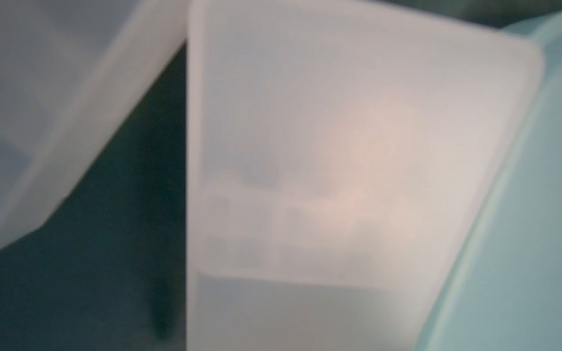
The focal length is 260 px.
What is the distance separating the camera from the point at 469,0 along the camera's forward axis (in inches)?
2.79

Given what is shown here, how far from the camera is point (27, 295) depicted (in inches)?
3.00

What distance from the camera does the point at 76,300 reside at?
0.260 ft

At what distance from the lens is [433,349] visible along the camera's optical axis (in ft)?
0.313

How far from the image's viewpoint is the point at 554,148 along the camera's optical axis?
7.2 cm

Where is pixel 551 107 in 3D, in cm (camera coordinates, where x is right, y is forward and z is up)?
(6.8, 7.0, 1.6)

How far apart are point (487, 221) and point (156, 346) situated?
4.64 inches

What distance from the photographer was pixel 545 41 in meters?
0.073

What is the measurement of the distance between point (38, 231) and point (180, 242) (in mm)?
39

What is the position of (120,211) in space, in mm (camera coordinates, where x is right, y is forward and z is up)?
(-45, 72, -10)

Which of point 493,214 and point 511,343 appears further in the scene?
point 511,343

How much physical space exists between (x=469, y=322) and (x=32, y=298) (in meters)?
0.148

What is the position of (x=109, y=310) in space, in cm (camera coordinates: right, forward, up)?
(-5.8, 8.2, -4.3)

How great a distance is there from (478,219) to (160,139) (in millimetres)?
93

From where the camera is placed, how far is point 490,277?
0.279 ft

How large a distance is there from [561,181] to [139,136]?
116mm

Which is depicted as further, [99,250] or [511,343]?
[511,343]

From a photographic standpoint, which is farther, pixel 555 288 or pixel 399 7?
pixel 555 288

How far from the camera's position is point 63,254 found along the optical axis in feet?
0.241

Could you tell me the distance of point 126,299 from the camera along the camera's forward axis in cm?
8.2

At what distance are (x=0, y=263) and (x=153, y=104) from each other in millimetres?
65
